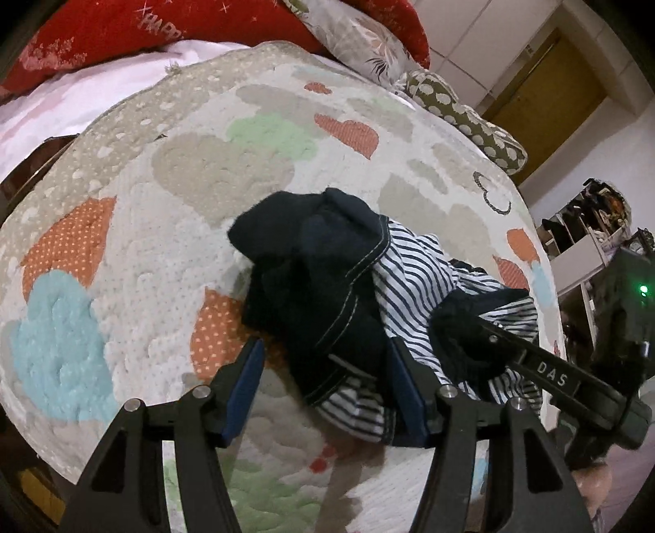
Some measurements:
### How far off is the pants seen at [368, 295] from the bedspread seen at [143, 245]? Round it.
Roughly 14 cm

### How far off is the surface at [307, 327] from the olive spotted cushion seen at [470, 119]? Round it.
Roughly 72 cm

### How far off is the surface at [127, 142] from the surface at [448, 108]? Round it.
Roughly 69 cm

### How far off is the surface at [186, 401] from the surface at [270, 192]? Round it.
Roughly 16 cm

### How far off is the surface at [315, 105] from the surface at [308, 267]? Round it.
Roughly 29 cm

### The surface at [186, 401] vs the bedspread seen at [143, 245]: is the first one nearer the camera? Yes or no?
Yes

